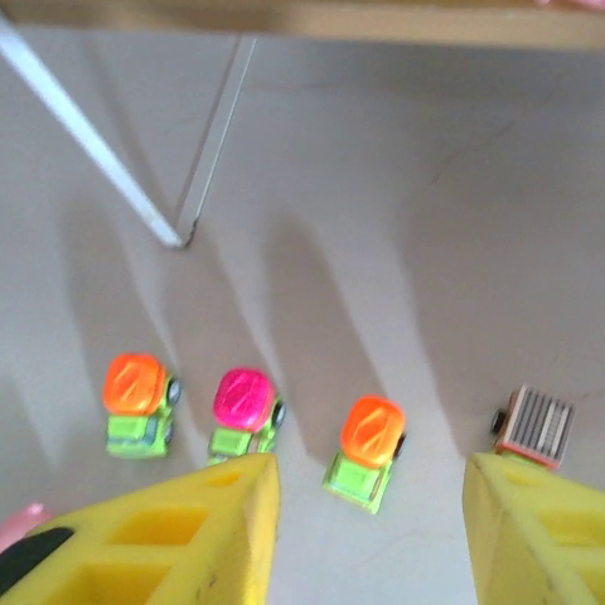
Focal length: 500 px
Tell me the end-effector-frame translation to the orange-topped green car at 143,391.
Left by 11.1 cm, down by 7.4 cm, forward by 12.5 cm
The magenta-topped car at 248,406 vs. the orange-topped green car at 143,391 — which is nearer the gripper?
The magenta-topped car
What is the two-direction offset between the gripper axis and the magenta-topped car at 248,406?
Left by 5.7 cm, down by 7.6 cm
